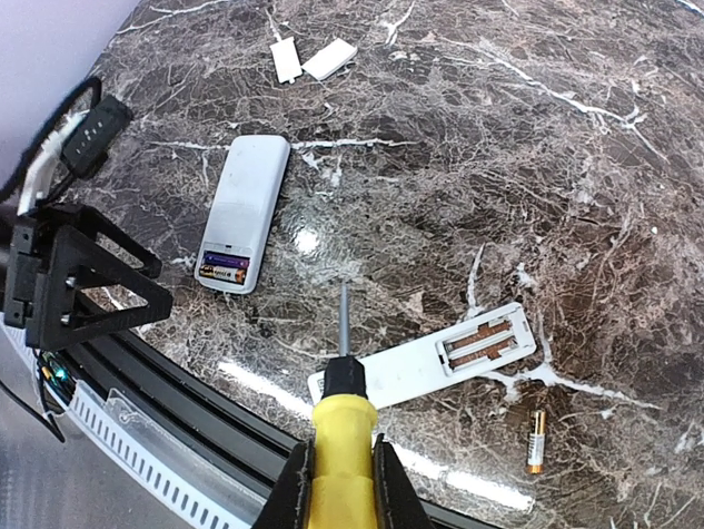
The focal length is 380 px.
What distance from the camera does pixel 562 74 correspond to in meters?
0.273

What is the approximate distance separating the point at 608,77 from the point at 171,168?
1.400 feet

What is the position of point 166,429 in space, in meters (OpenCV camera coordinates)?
(-0.159, 0.142, 0.281)

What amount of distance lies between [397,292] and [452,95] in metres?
0.171

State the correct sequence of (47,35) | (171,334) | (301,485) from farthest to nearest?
(47,35) > (171,334) > (301,485)

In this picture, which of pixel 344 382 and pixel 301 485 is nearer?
pixel 301 485

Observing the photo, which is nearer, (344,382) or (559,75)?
(344,382)

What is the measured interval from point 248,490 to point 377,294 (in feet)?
0.600

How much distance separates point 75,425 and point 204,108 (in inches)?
14.34

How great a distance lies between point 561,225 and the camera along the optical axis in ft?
0.814

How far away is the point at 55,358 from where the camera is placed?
33.0 centimetres

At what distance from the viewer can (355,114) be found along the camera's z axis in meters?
0.307

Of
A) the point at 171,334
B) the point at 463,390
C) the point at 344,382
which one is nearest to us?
the point at 344,382

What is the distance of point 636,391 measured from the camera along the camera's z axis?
20.8cm

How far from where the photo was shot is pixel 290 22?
0.356m

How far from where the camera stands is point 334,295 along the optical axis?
0.275m

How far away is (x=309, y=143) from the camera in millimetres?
311

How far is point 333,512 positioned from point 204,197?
0.313m

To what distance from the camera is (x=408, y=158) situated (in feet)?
0.941

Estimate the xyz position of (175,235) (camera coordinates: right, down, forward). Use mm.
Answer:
(-162, -27, 323)

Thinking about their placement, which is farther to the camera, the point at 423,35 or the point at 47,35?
the point at 47,35

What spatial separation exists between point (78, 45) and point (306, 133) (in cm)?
48.7

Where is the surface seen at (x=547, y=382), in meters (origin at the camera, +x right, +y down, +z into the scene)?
(0.133, 0.079, 0.227)
